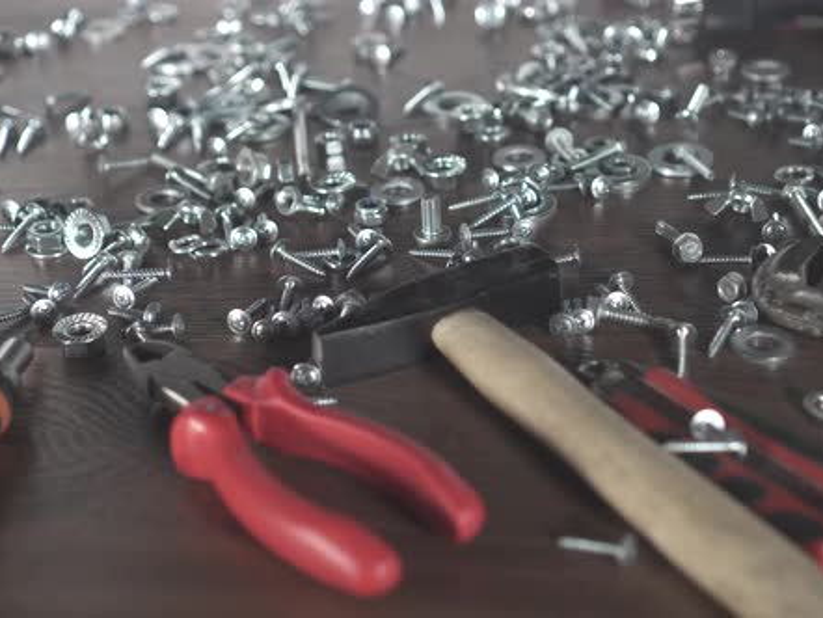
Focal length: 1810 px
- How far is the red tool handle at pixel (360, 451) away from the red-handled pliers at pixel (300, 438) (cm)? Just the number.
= 2.9
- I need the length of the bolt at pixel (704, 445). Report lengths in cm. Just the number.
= 2.9
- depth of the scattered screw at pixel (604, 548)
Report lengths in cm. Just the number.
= 60.8
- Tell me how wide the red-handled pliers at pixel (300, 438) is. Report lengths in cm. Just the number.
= 5.1
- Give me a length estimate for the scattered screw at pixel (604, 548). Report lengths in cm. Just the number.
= 2.7
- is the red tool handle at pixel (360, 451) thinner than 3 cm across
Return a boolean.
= True
